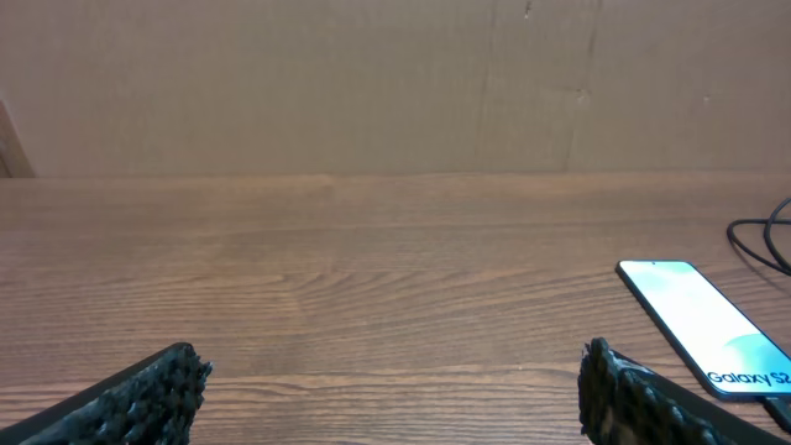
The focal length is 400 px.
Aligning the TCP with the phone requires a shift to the right.
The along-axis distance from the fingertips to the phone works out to 15 centimeters.
